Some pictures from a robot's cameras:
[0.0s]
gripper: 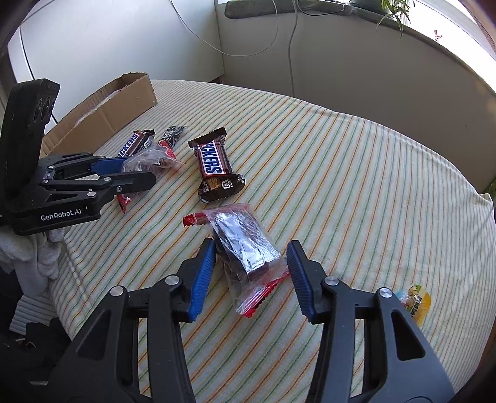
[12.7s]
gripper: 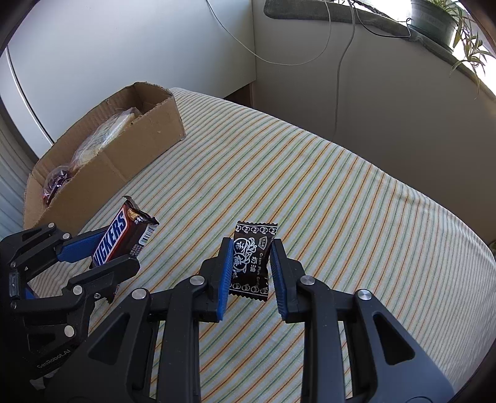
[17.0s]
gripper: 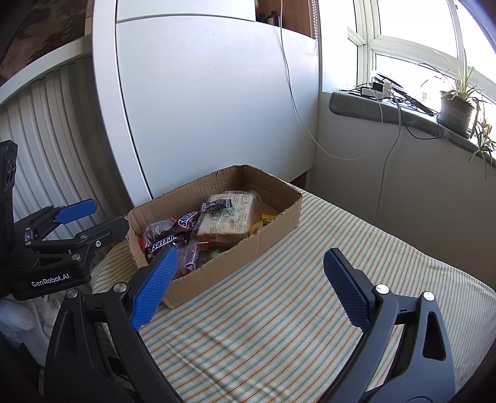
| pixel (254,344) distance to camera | 17 centimetres |
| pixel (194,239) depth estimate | 27 centimetres |
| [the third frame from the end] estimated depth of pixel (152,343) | 4 centimetres |
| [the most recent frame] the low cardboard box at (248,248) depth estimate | 24 centimetres |
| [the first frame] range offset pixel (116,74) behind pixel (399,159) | 16 centimetres |
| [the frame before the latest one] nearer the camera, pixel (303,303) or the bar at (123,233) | pixel (303,303) |
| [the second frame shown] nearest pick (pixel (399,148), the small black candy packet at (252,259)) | the small black candy packet at (252,259) |
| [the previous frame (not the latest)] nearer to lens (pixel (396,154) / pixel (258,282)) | pixel (258,282) |
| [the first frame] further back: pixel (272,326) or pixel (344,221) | pixel (344,221) |
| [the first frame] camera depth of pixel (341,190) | 16 centimetres |
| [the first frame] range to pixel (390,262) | 11 centimetres |
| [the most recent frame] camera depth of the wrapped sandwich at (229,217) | 28 centimetres |
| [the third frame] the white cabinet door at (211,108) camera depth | 35 centimetres |
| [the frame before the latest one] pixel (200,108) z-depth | 27 centimetres |
